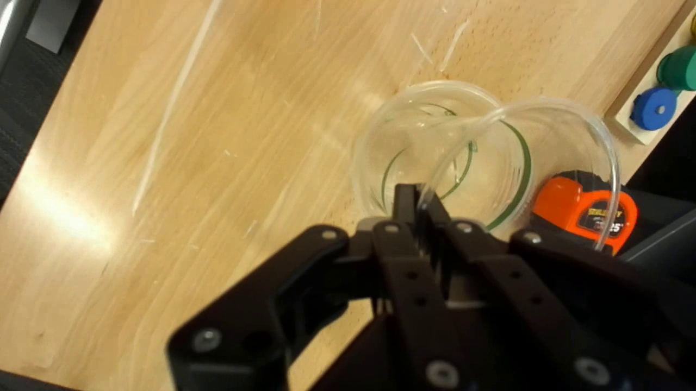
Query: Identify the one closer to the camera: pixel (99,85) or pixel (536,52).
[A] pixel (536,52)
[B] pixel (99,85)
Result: B
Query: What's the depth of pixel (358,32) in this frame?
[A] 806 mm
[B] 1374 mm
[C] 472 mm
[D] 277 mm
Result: D
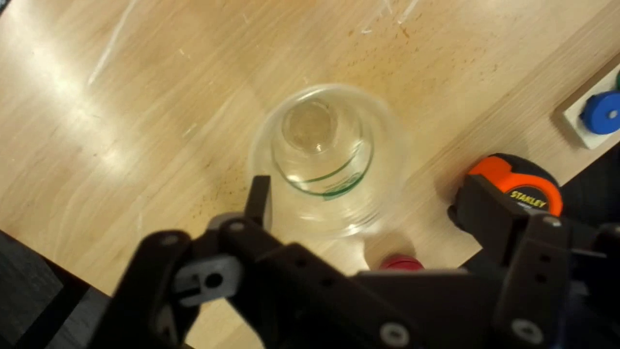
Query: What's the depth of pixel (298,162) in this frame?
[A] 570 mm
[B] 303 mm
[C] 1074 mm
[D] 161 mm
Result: B
